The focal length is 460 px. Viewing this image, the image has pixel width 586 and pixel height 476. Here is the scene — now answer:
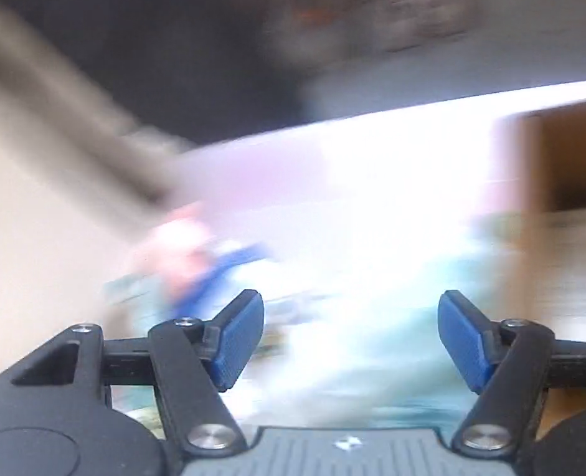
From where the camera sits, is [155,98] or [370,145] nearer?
[370,145]

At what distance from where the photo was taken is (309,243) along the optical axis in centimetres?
47.4

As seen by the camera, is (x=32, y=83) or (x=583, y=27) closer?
(x=32, y=83)

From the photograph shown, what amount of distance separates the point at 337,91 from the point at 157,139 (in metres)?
0.703

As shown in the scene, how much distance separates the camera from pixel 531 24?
0.967 meters

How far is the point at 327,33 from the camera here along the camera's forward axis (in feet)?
4.621

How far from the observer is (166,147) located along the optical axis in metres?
0.694

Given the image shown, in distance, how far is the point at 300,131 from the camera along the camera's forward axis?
0.563 m

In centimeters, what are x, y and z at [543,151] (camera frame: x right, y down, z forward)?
(15.7, -5.3, 25.9)

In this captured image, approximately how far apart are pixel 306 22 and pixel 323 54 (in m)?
0.202

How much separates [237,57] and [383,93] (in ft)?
1.414

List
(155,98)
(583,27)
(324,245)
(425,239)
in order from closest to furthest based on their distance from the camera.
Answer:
(425,239), (324,245), (155,98), (583,27)

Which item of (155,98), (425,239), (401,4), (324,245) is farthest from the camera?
(401,4)

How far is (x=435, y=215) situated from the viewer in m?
0.398

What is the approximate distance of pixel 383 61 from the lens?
3.932 ft

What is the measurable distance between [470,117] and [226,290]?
11.33 inches

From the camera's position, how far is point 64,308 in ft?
1.772

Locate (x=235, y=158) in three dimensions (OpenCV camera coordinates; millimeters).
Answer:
(-78, -105, 614)

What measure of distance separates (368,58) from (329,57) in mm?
152

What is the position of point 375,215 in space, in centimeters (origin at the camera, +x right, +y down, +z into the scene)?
(7.9, -2.2, 43.8)

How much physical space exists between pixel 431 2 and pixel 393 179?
94.1cm

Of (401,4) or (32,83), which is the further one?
(401,4)

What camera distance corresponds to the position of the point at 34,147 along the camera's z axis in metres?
0.509
